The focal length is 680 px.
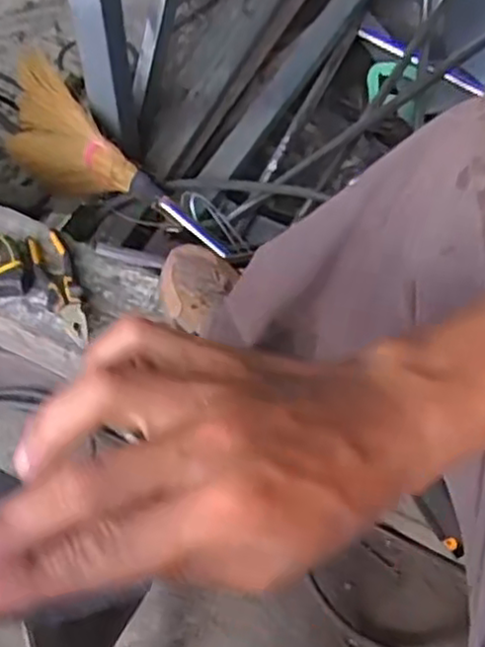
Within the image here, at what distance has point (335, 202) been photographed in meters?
0.492

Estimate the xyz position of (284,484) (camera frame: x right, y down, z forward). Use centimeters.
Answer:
(1.4, 5.4, 22.0)

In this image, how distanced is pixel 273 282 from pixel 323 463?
334 millimetres

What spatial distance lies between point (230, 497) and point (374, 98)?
1.234 meters

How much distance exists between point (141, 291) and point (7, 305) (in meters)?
0.167

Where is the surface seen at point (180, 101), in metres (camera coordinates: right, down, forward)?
(-0.111, -0.365, 1.215)

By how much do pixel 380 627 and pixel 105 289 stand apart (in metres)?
0.528

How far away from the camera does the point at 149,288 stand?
853 millimetres

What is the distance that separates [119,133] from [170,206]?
0.140 m

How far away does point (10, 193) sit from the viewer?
1.359 m

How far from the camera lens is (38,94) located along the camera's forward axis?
3.390 feet

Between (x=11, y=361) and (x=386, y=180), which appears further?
(x=11, y=361)

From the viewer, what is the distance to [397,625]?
2.505 feet

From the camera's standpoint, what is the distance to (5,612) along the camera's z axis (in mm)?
204

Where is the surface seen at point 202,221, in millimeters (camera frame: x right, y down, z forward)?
(-64, -149, 1076)

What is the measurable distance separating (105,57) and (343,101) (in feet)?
1.930

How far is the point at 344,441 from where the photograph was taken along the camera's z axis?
0.783ft

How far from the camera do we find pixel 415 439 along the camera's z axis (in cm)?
25.1

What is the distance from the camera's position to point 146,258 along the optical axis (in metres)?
0.868
